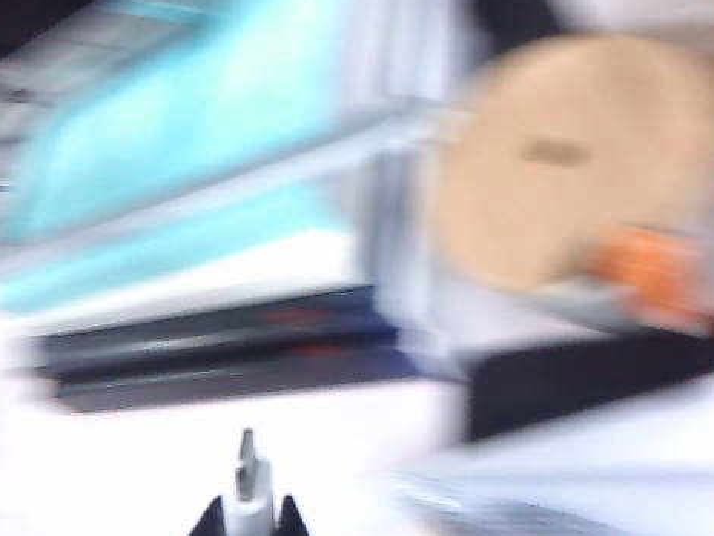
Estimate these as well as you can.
**Question:** Which one is closer to the lens, the point at (355,232) or the point at (654,432), in this image? Tell me briefly.
**Answer:** The point at (654,432).

**Question:** which one is more distant the point at (470,406) or the point at (622,48)
Tell me briefly.
**Answer:** The point at (470,406) is further away.

**Question:** I want to know how far the point at (470,406) is from the point at (654,432). Tell me briefly.
**Answer:** Somewhere around 8.4 centimeters.

**Question:** Estimate the distance from the camera to the point at (148,323). Tell me briefly.
**Answer:** Somewhere near 38.6 centimeters.

**Question:** If I'm looking through this camera, how far away is the point at (166,300)? Tell me briefly.
**Answer:** The depth is 36.0 centimeters.

**Question:** What is the distance between the camera and the point at (60,185)? Tell me briefly.
**Answer:** It's about 41.0 centimeters away.

**Question:** What's the straight distance from the point at (148,323) over to the point at (166,300)? Tell me briefly.
**Answer:** ~3.4 centimeters

**Question:** From the point at (60,185), how far is the point at (622,48)? Tell me briefly.
**Answer:** ~31.7 centimeters

